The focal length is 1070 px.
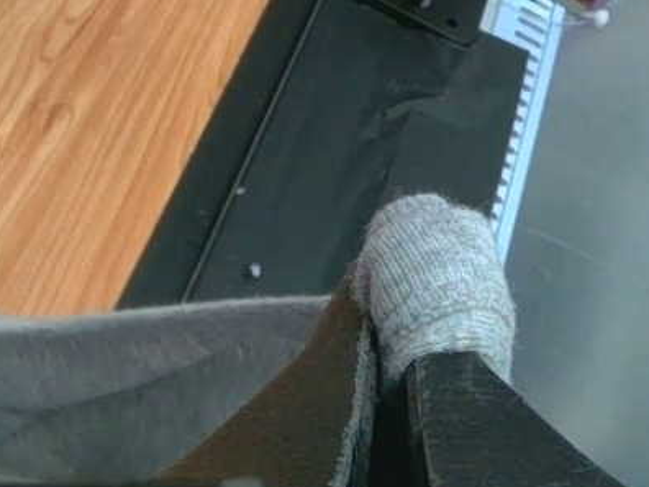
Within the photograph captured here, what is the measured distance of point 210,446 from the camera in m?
0.086

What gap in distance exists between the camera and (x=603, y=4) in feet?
1.993

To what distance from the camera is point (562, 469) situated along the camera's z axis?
81mm

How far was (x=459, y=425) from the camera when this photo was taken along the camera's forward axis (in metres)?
0.090

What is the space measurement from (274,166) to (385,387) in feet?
1.251

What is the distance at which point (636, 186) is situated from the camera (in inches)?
22.15

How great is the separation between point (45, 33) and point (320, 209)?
144 mm

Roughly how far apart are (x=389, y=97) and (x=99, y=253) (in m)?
0.167

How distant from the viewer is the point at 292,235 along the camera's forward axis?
1.550ft

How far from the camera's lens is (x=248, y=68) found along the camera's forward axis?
50.6 centimetres

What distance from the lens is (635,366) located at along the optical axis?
511mm

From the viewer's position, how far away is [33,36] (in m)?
0.470

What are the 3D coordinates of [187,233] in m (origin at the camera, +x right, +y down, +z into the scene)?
(-0.057, -0.005, 0.459)

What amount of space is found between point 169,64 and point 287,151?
0.067 meters

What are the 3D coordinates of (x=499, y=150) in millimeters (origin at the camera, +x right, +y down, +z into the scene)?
(89, -48, 536)

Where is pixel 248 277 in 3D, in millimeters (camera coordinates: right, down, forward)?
(-31, 14, 457)
